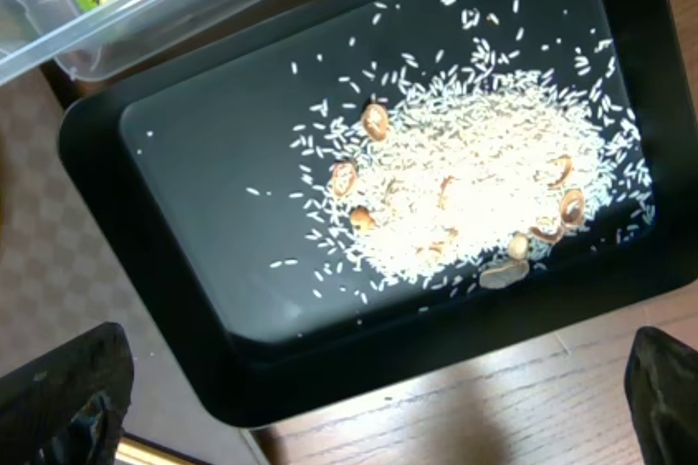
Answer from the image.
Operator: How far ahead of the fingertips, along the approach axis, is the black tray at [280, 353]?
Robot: The approach-axis offset between the TCP and the black tray at [280, 353] is 171 millimeters.
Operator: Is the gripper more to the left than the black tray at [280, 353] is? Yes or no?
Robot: no
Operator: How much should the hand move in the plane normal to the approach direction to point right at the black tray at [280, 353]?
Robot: In gripper coordinates, pointing the fingers straight at the black tray at [280, 353] calls for a shift of 55 millimeters to the left and 154 millimeters down.
